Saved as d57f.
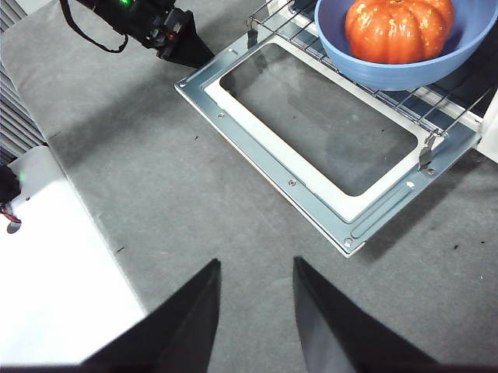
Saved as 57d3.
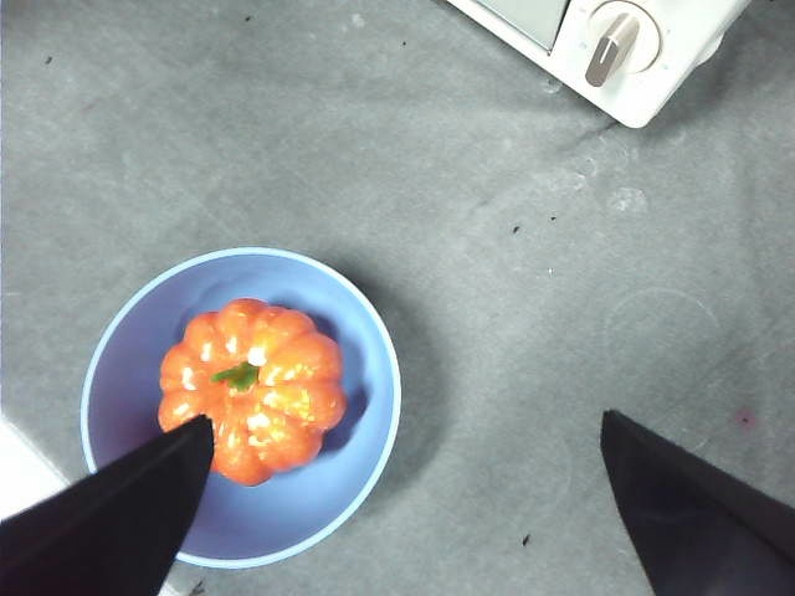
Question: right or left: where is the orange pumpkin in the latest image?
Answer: left

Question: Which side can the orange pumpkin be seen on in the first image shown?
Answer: right

